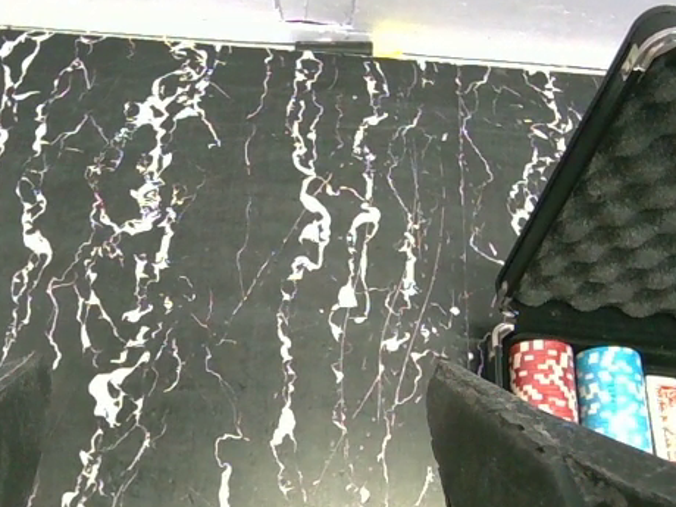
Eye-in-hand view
The marbled table at column 118, row 205 sits 500 millimeters from the camera.
Pixel column 600, row 296 has a depth from the camera of 444 millimeters.
In camera coordinates, pixel column 398, row 80 has a depth of 601 millimeters.
Along the camera's viewing axis, pixel column 21, row 3 is 586 millimeters out.
